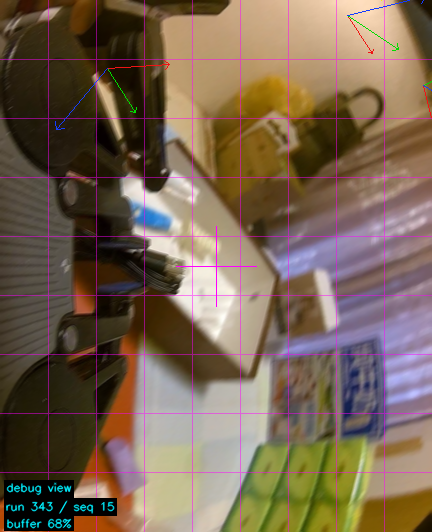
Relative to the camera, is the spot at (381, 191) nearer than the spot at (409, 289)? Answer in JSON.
{"estimate": false}

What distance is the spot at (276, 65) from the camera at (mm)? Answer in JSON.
{"estimate_mm": 1116}

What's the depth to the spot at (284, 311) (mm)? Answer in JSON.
{"estimate_mm": 520}

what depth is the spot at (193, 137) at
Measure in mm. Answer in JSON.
{"estimate_mm": 1249}

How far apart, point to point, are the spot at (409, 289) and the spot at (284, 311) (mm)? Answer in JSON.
{"estimate_mm": 1050}

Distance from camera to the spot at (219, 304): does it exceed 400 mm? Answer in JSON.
{"estimate": true}

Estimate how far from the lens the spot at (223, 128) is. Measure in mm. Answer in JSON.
{"estimate_mm": 1473}

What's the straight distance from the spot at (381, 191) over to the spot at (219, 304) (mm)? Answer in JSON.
{"estimate_mm": 1493}

